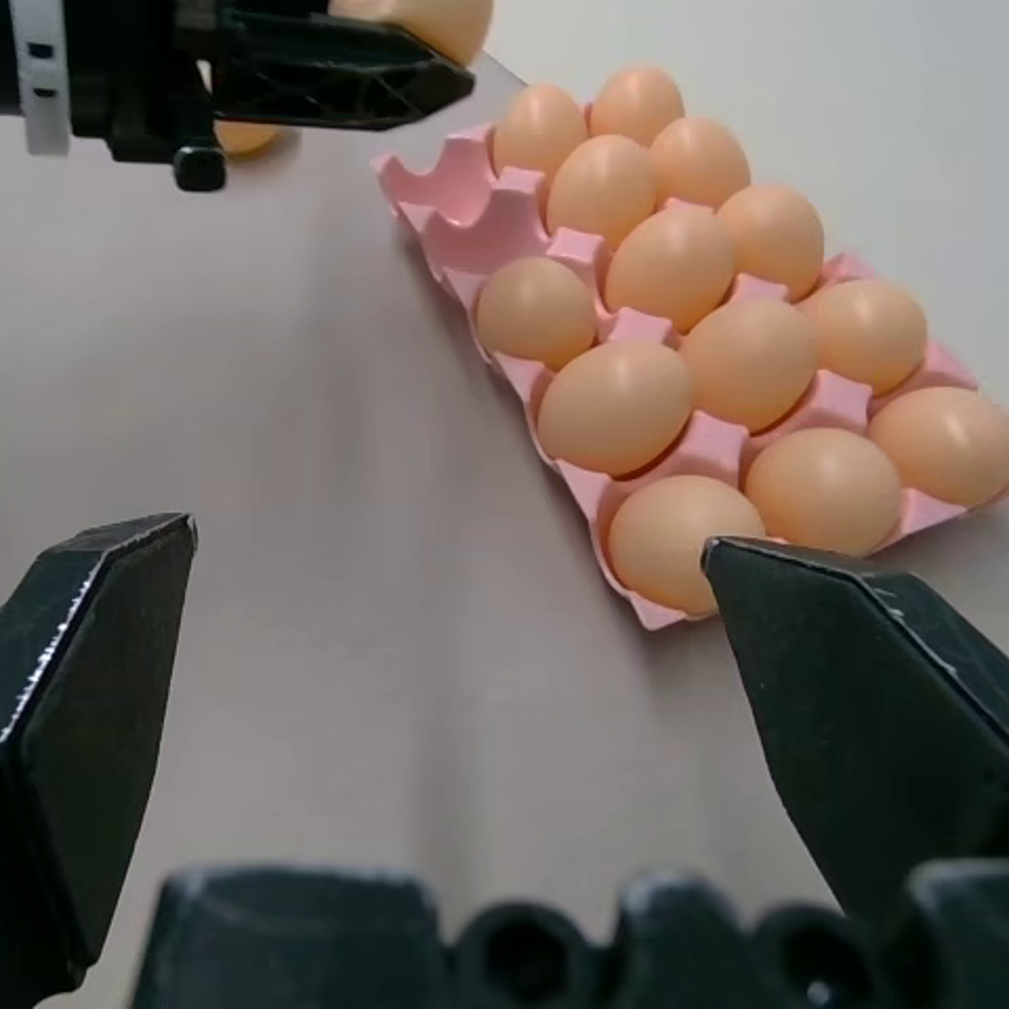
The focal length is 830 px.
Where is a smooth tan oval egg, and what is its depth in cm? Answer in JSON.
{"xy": [751, 356], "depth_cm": 24.7}
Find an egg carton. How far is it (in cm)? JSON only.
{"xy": [476, 219], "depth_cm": 32.2}
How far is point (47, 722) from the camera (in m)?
0.06
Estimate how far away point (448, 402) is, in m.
0.31
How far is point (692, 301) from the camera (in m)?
0.27
